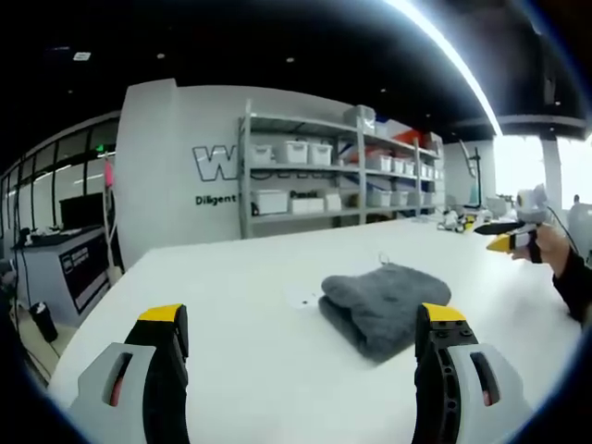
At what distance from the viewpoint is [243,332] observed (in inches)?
10.20

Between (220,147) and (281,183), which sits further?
(281,183)

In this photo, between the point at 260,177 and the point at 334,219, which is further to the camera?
the point at 334,219

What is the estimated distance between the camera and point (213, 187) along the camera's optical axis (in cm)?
226.6

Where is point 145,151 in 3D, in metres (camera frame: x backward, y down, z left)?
(-1.710, -0.852, 1.862)

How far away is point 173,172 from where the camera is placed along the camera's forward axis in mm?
1988

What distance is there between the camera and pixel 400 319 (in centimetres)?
20.4

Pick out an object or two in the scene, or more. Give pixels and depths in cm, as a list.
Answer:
- thick grey terry towel [383, 306]: 22.9 cm
- wide white tabletop [250, 277]: 46.9 cm

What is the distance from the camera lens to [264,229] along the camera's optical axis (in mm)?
2563

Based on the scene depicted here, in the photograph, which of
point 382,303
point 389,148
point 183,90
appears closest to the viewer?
point 382,303

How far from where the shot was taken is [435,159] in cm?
368.4

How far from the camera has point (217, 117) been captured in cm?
217.0

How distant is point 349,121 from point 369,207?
1.36 meters

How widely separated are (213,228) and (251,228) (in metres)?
0.68

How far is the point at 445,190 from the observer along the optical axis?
14.614ft

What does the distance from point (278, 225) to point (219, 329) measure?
2401 mm

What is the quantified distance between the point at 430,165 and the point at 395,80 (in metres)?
2.64

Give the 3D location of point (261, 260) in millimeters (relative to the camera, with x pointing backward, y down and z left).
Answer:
(-608, 123, 122)
